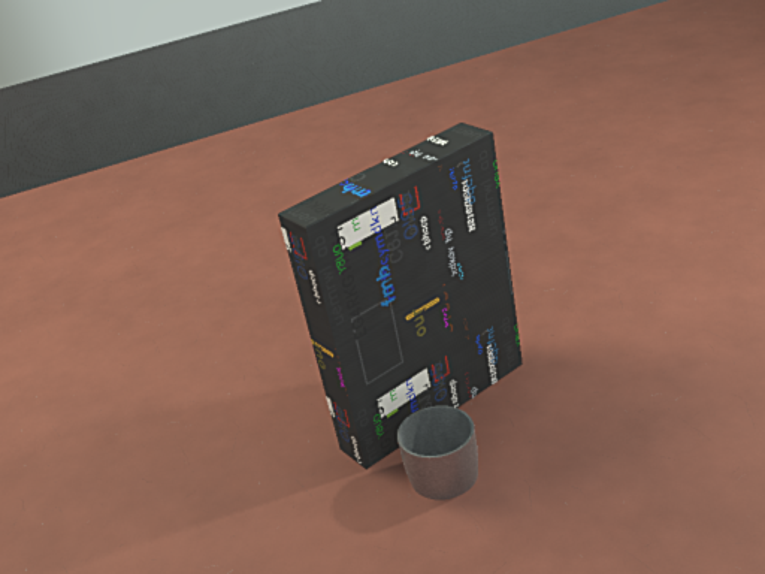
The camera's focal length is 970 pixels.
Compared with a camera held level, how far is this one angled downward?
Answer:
Roughly 31 deg
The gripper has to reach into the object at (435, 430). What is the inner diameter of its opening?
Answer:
Roughly 0.045 m
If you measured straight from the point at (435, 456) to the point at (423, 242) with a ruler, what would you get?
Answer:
Roughly 0.129 m
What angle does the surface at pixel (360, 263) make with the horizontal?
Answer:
Roughly 90 deg
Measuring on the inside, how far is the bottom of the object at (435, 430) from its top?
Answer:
Roughly 0.034 m
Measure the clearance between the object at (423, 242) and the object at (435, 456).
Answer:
Roughly 0.018 m
